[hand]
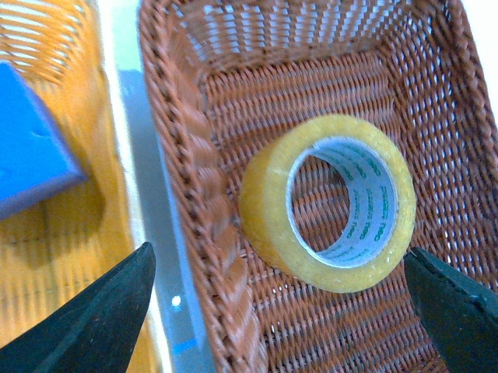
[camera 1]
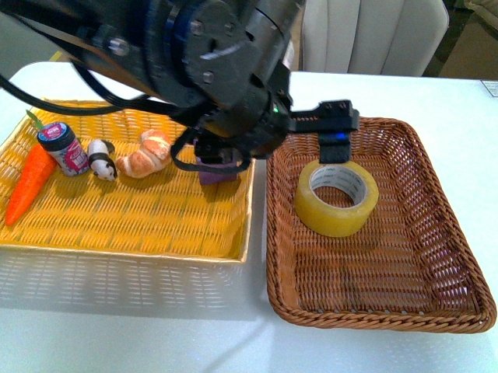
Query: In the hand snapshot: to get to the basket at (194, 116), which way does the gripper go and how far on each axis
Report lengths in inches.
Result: 1.7 inches to the left; 0.5 inches up; 4.5 inches forward
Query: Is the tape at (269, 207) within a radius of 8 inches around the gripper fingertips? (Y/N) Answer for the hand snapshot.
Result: Y
